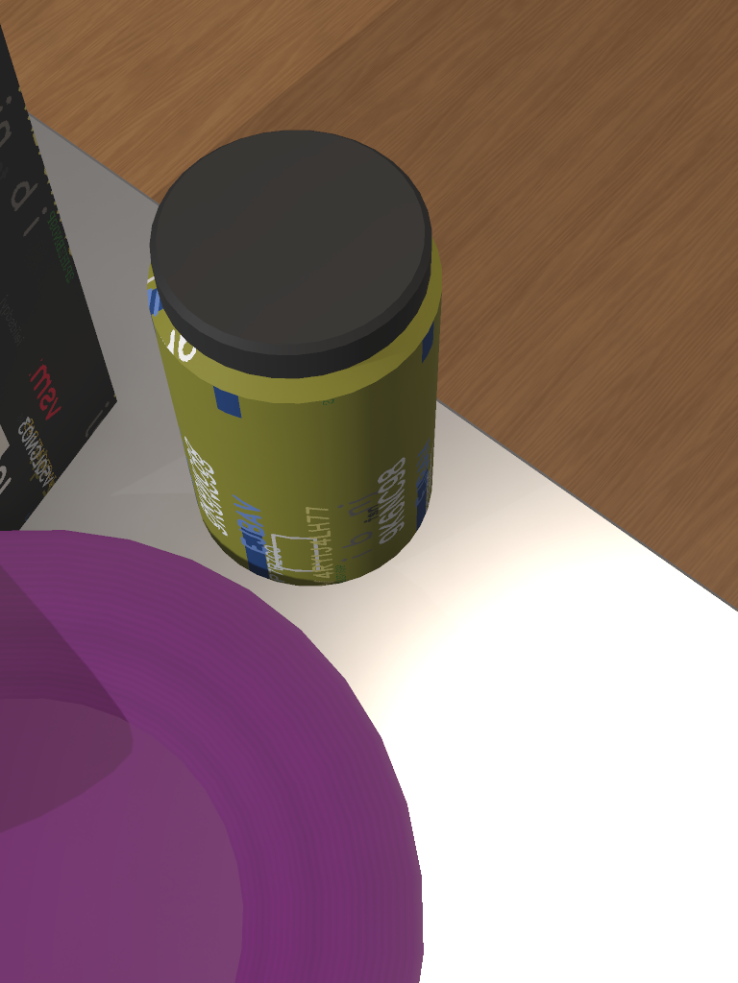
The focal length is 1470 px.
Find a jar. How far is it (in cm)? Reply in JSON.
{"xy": [301, 350], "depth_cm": 37.5}
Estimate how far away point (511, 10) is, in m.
1.586
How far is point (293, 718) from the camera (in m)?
0.461
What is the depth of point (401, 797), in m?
0.443
